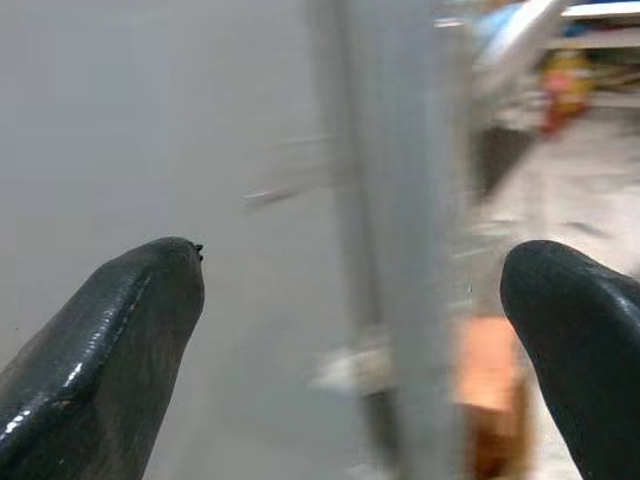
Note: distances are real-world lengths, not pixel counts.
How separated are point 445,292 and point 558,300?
188mm

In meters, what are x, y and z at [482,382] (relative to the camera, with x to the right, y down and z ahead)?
(0.274, 0.241, 0.820)

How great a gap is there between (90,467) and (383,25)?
17.8 centimetres

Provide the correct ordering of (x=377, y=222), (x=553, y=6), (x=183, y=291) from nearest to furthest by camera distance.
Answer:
(x=183, y=291), (x=377, y=222), (x=553, y=6)

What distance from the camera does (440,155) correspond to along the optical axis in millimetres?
217

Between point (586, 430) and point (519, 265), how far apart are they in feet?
0.104

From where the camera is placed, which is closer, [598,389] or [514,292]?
[598,389]

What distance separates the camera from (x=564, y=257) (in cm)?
8.5

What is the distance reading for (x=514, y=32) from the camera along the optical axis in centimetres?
75.5

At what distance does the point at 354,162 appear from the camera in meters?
0.226

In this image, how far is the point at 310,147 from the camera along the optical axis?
224 millimetres

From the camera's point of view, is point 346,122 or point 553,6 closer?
point 346,122

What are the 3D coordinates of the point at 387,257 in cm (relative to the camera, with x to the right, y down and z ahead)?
(3.6, 0.9, 25.8)

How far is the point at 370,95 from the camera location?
0.206m

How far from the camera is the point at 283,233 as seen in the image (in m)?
0.258

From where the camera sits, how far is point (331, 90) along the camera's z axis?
0.676 feet

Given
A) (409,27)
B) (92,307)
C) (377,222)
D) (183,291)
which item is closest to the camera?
(92,307)

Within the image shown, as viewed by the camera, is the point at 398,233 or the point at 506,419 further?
the point at 506,419

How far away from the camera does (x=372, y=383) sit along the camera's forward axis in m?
0.316

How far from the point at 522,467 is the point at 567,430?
931mm

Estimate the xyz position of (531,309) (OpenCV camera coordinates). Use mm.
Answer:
(40, 13, 90)

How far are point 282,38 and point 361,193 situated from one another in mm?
80

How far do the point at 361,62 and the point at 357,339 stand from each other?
0.542ft
